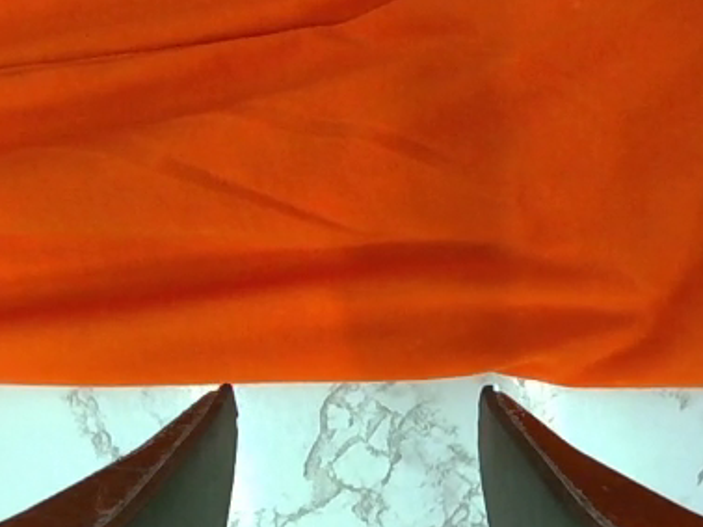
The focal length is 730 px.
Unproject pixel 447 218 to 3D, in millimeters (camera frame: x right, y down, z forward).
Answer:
(26, -12, 194)

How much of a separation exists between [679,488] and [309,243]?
0.132m

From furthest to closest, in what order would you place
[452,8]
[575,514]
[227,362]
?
1. [227,362]
2. [452,8]
3. [575,514]

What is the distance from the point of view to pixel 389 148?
0.188 metres

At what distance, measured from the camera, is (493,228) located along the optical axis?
0.194 m

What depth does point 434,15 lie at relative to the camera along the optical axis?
0.184m

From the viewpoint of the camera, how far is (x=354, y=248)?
200 mm

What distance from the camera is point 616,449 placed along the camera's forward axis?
0.212 m

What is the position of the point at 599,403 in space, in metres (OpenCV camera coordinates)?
(0.073, 0.041, 0.210)

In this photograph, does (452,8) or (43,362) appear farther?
(43,362)

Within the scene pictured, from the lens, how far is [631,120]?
184 millimetres

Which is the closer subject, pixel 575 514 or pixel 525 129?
pixel 575 514

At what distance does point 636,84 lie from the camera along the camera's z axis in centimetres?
18.1

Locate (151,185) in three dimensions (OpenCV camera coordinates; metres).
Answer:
(-0.051, -0.020, 0.188)

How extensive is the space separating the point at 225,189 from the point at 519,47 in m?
0.081

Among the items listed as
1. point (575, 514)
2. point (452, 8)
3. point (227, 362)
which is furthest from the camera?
point (227, 362)

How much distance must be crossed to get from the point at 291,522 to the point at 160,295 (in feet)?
0.271

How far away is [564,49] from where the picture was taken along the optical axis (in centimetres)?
18.0

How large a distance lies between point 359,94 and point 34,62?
0.090 meters

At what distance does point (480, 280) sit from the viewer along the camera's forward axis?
19.8 centimetres

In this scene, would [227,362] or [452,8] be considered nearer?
[452,8]

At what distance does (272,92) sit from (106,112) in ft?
0.153

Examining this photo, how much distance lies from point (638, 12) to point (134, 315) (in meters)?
0.154
